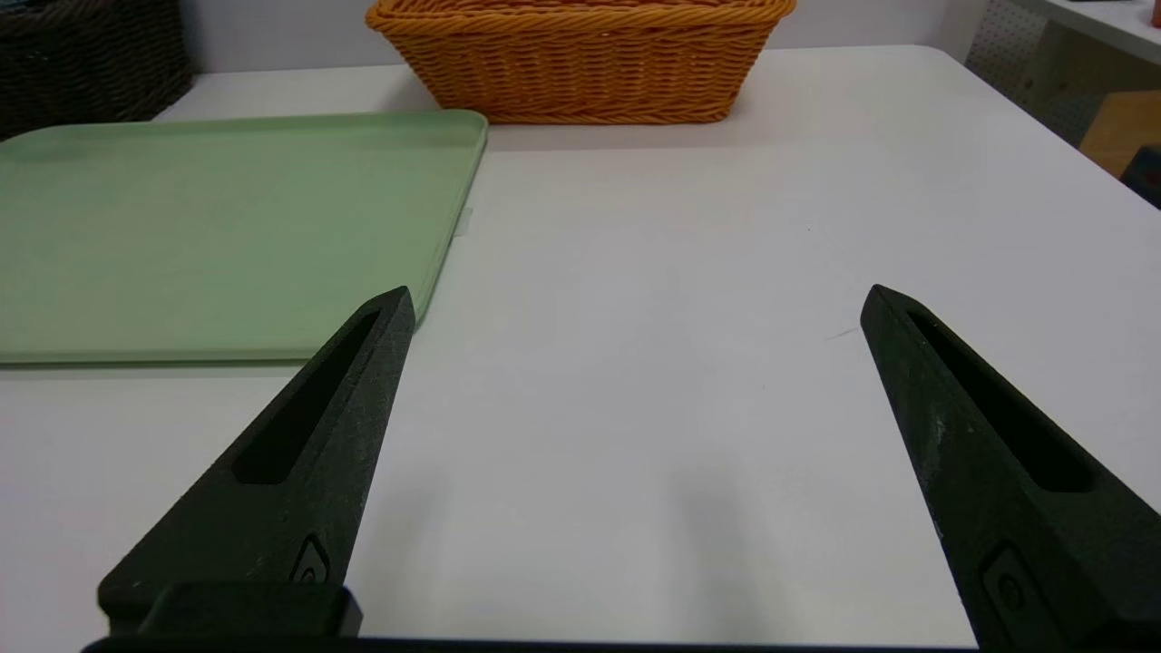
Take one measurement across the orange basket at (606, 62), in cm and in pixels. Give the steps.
Actual size ~ 23.9 cm
Opposite edges: (407, 61), (753, 61)
Size in pixels = 753 - 407 = 346 px
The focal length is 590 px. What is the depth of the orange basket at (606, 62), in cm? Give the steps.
Depth = focal length * actual size / size in pixels = 590 * 23.9 / 346 = 40.8 cm
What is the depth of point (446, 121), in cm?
44.8
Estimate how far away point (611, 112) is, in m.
0.44
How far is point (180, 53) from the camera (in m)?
0.55
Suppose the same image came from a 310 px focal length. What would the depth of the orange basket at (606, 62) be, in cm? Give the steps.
Depth = focal length * actual size / size in pixels = 310 * 23.9 / 346 = 21.4 cm
